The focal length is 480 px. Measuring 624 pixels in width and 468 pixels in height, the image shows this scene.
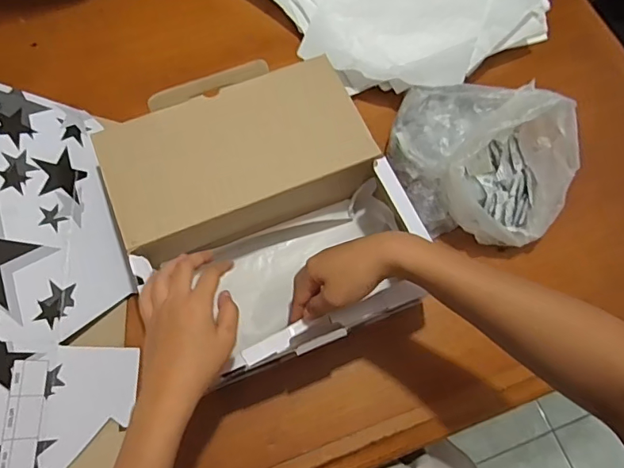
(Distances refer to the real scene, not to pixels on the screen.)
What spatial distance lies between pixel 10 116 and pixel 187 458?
1.328 ft

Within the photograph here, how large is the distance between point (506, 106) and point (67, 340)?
1.700 ft

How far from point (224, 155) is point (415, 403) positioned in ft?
1.109

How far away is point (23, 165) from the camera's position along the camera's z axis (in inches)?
19.05

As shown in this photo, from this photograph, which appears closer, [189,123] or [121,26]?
[189,123]

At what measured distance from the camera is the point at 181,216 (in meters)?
0.495

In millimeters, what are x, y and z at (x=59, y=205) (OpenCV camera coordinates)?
(-276, -32, 501)

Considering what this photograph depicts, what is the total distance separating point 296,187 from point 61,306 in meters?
0.280

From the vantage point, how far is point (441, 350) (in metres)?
0.543

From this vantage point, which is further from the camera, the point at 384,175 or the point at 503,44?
the point at 503,44

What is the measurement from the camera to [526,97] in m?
0.508

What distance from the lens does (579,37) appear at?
68.2cm

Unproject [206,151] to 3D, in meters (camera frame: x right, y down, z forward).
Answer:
(-0.117, -0.091, 0.518)

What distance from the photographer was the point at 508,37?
0.641 meters

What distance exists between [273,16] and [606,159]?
0.469 meters

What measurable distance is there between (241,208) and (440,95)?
0.890 feet

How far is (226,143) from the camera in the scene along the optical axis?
0.523m

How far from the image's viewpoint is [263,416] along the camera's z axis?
19.90 inches

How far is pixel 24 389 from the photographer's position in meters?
0.438

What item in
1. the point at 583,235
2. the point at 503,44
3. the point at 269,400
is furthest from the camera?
the point at 503,44

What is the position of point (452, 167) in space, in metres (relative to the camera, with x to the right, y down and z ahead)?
(0.145, -0.069, 0.509)

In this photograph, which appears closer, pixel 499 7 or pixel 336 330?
pixel 336 330

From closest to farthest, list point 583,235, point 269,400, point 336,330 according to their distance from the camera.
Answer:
point 336,330 < point 269,400 < point 583,235
